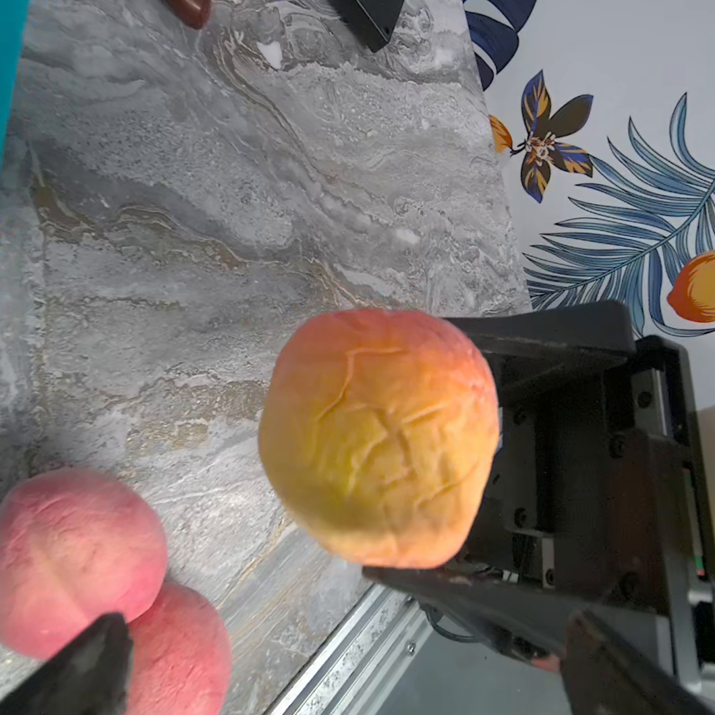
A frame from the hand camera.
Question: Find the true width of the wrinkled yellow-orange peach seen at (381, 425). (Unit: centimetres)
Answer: 6.2

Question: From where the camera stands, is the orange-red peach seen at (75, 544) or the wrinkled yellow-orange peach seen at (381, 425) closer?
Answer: wrinkled yellow-orange peach

